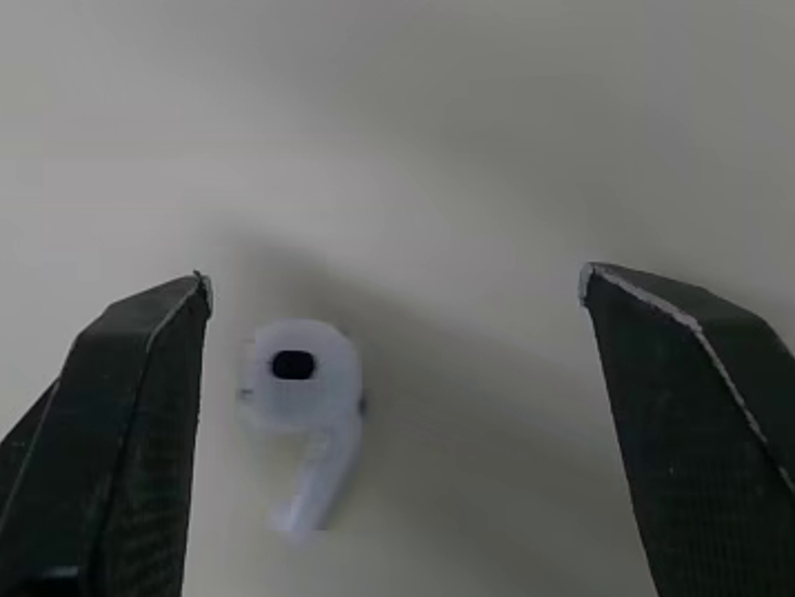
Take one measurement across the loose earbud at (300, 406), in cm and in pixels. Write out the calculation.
Actual size: about 2.9 cm
Edge pixels: (300, 318), (300, 538)
Apparent size = 538 - 318 = 220 px
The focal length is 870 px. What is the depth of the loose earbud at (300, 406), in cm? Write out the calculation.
Depth = focal length * actual size / apparent size = 870 * 2.9 / 220 = 11.5 cm
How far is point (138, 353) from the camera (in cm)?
7.5
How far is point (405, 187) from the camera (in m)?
0.121
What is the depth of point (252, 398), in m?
0.118
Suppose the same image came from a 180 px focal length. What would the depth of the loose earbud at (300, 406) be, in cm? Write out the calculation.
Depth = focal length * actual size / apparent size = 180 * 2.9 / 220 = 2.4 cm
